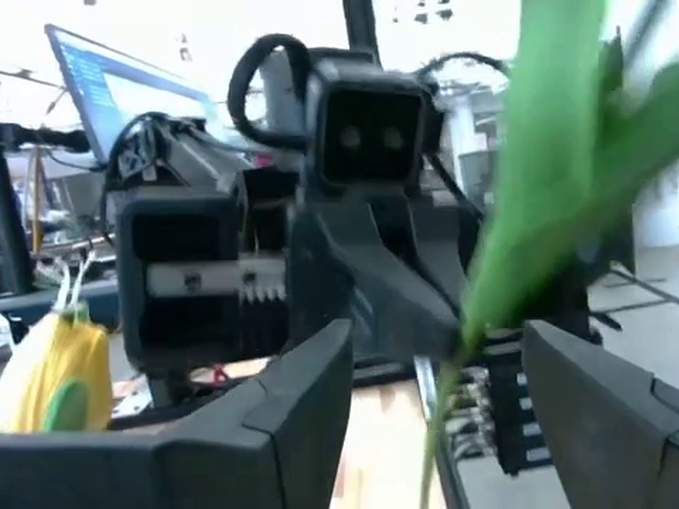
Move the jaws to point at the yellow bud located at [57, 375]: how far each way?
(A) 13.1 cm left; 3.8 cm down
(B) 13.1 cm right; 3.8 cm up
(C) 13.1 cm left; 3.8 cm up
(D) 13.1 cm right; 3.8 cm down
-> A
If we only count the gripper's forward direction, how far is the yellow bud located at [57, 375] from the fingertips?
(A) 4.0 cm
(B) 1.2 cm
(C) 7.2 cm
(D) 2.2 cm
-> A
